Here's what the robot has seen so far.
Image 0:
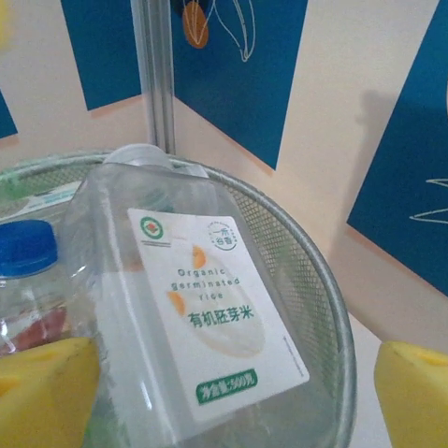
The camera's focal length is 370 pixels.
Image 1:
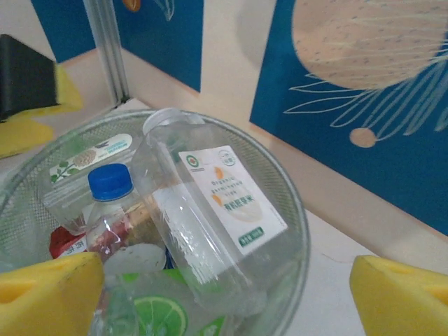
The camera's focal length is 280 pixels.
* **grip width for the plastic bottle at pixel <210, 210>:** 86 mm
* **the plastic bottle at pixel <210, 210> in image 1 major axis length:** 168 mm
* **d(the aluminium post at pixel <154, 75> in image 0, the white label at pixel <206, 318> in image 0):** 549 mm
